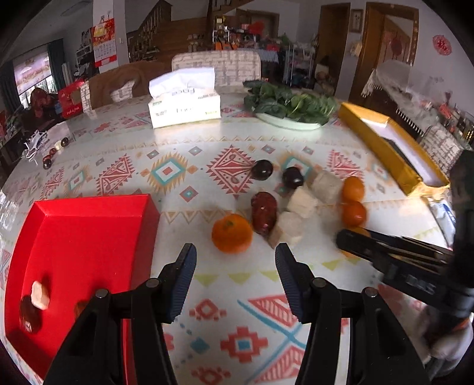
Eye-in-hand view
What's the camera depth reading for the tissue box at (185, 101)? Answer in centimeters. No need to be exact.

30

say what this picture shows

A black gripper reaches over a patterned tablecloth with small orange, dark and pale items on it, next to a red tray.

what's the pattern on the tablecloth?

floral and leafy print

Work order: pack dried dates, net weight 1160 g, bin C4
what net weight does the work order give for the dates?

The work order gives a net weight of 1160 g.

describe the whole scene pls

A table with a light patterned cloth has small round orange, dark and pale objects grouped near its middle, and a red tray at the left. A white box and some green leafy stuff sit further back, with a cluttered room behind. Black gripper fingers reach in from the bottom and right.

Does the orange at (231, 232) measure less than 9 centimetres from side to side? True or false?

True

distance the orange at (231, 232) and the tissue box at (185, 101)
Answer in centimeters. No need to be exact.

27

